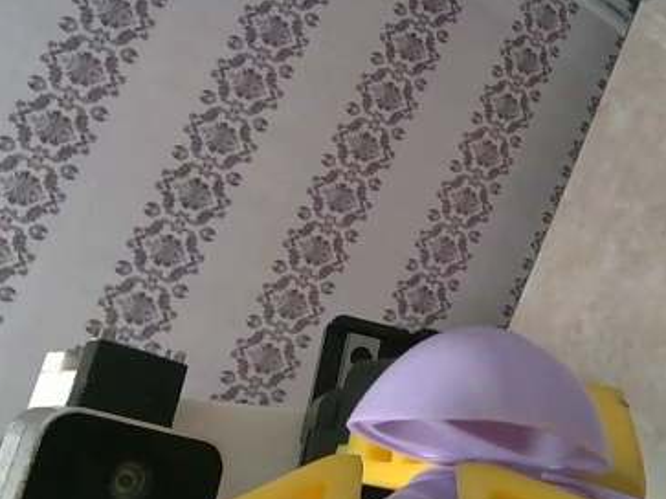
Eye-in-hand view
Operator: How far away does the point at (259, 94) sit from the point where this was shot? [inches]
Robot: 28.4 in
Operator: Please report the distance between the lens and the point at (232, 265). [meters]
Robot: 0.728 m
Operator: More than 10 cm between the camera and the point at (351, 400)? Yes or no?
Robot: yes
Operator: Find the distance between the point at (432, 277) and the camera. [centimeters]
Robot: 79.3 cm
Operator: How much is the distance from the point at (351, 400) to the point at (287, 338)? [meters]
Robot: 0.595 m
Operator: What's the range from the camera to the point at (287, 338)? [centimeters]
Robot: 75.0 cm
